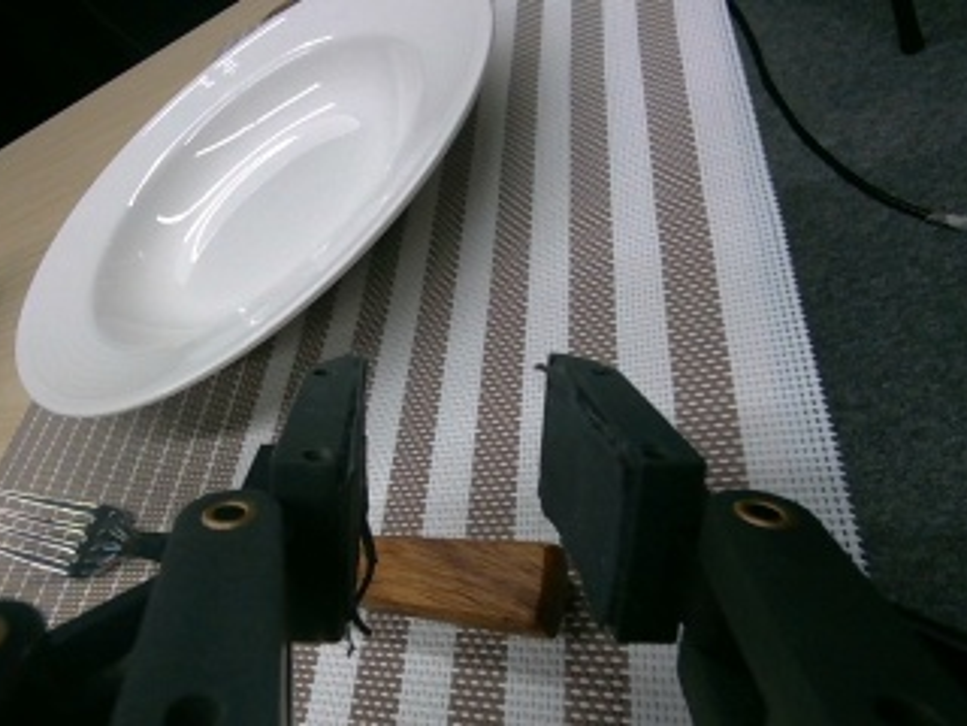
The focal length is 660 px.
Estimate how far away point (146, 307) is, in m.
0.26
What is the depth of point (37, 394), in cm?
21.5
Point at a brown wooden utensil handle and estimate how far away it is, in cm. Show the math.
Pixel: (472, 582)
Edges: (375, 575), (568, 591)
Size in the image = sqrt((568 - 375)^2 + (591 - 575)^2) = 194 px
Physical size ≈ 4.0 cm
Distance from the camera = focal length * physical size / size in the image = 660 * 4.0 / 194 = 13.6 cm
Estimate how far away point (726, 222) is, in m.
0.16
